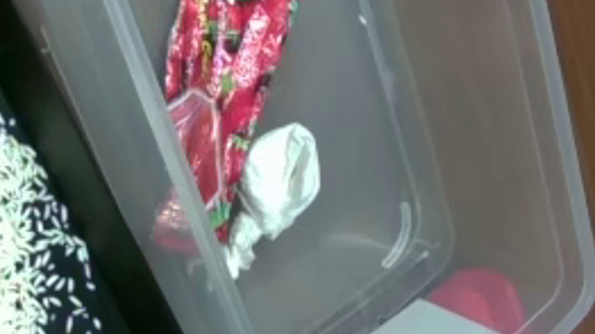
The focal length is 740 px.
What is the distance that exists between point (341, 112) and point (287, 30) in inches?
2.53

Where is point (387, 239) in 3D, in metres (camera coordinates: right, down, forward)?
(0.049, 0.041, 0.419)

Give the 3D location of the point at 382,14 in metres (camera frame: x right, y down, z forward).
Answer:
(0.044, -0.080, 0.394)

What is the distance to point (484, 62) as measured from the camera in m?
0.354

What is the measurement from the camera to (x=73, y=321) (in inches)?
12.40

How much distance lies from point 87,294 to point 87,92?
3.84 inches

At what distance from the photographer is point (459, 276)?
0.430 meters

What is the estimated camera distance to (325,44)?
0.383 meters

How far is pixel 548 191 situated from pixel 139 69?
0.705 ft

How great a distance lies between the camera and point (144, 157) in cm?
24.3

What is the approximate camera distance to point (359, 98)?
399mm

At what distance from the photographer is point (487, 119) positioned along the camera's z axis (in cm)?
36.9

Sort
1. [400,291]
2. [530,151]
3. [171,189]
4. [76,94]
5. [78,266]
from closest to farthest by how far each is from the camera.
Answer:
[171,189] < [76,94] < [78,266] < [530,151] < [400,291]

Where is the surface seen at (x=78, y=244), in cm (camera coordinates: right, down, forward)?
(-9.5, 3.4, 31.3)

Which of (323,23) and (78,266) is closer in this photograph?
(78,266)

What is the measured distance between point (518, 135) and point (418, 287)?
0.114 metres

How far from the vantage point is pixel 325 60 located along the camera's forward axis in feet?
1.259

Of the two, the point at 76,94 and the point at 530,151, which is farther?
the point at 530,151

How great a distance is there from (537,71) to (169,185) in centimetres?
18.3

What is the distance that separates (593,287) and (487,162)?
77 mm

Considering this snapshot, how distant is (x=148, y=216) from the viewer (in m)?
0.275

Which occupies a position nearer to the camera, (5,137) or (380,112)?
(5,137)

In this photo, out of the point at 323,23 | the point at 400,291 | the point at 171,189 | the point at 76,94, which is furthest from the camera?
the point at 400,291
